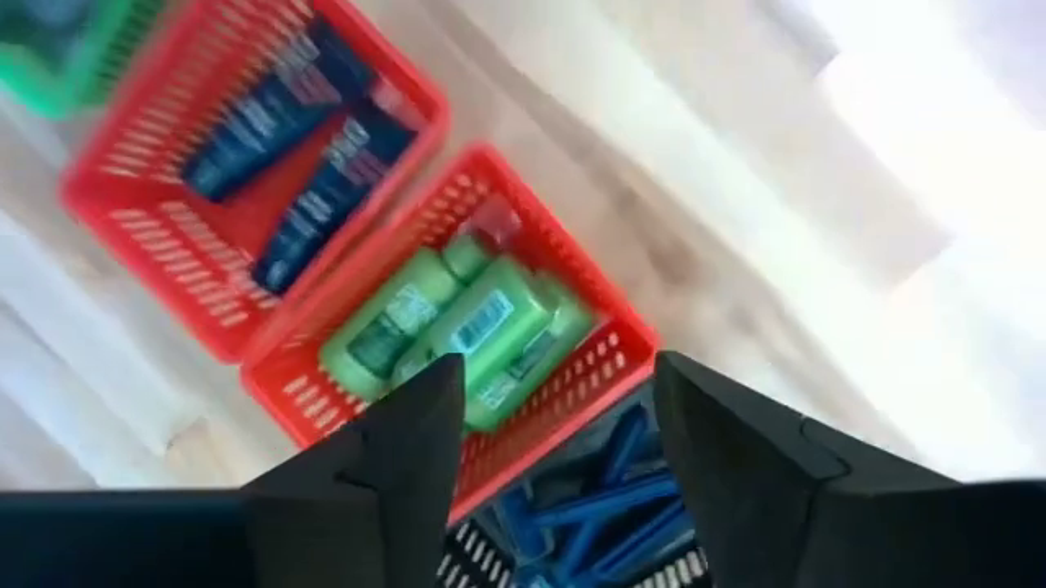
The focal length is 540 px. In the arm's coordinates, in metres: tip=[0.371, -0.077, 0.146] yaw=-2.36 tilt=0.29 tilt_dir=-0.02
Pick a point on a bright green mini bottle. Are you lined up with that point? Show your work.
Bright green mini bottle: pixel (499, 312)
Where the gripper would land: (600, 300)
Error right in the image ≈ -0.043 m
Error up in the image ≈ -0.009 m
Image right, in the arm's axes = (cos(yaw), sin(yaw)) = (cos(-2.36), sin(-2.36)) = (-0.710, -0.704)
Image up, in the arm's axes = (-sin(yaw), cos(yaw)) = (0.704, -0.710)
Move = error right × image right + error up × image up = -0.043 × (-0.710, -0.704) + (-0.009) × (0.704, -0.710) = (0.024, 0.037) m
Goal = tip + move = (0.371, -0.077) + (0.024, 0.037) = (0.395, -0.040) m
Length of the move = √(0.024² + 0.037²) = 0.044 m
Lined up (within 0.02 m)? 0.044 ≥ 0.02, so no
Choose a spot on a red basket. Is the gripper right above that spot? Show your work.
Red basket: pixel (187, 242)
Where the gripper would land: (600, 300)
Error right in the image ≈ -0.207 m
Error up in the image ≈ 0.017 m
Image right, in the arm's axes = (cos(yaw), sin(yaw)) = (cos(-2.36), sin(-2.36)) = (-0.710, -0.704)
Image up, in the arm's axes = (-sin(yaw), cos(yaw)) = (0.704, -0.710)
Move = error right × image right + error up × image up = -0.207 × (-0.710, -0.704) + 0.017 × (0.704, -0.710) = (0.159, 0.134) m
Goal = tip + move = (0.371, -0.077) + (0.159, 0.134) = (0.530, 0.057) m
Length of the move = √(0.159² + 0.134²) = 0.208 m
Lined up (within 0.02 m)? 0.208 ≥ 0.02, so no
